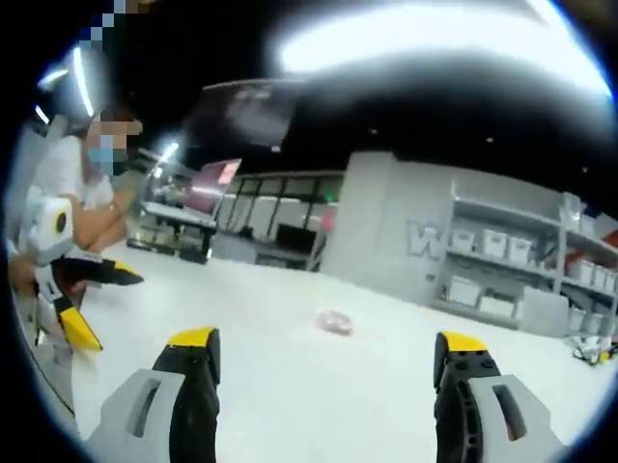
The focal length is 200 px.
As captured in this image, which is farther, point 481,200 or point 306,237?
point 306,237

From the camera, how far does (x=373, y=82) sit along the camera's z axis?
1808mm

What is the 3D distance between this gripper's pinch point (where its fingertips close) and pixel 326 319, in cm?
28.7

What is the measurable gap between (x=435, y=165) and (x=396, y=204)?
0.921 metres

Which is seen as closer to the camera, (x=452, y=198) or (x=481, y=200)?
(x=452, y=198)

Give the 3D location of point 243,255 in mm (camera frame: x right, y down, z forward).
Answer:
(-938, 180, 2341)

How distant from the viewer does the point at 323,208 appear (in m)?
4.010

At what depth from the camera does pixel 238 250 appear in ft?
7.825

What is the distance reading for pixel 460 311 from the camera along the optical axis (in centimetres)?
177.9

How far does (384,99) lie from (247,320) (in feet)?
8.884

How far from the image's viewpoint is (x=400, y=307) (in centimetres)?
82.5

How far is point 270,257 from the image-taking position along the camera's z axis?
2.516 meters

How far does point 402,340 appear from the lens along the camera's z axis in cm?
41.9

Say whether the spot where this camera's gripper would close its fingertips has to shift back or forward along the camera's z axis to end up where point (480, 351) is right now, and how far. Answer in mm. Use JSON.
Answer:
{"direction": "back", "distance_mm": 59}

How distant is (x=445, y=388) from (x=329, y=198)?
13.216 feet

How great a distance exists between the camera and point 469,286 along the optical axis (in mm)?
1826

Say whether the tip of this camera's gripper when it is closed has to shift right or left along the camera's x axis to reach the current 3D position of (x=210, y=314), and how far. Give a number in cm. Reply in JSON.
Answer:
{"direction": "left", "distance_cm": 19.4}

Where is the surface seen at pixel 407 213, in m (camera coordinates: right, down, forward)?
(1.237, -0.382, 2.750)

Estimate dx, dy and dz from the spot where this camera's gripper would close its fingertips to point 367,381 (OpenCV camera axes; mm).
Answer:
(51, 137, 98)

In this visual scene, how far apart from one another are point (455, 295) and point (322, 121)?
121.29 inches

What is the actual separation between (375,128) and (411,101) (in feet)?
2.573

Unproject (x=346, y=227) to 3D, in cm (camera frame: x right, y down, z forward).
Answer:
(35.8, -19.1, 299.7)

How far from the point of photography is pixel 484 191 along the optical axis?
7.268 feet

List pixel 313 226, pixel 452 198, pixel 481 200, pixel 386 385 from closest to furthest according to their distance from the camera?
pixel 386 385
pixel 452 198
pixel 481 200
pixel 313 226

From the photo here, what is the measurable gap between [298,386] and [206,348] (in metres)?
0.162

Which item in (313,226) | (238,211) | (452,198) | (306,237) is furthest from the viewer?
(238,211)

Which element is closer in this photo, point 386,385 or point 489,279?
point 386,385
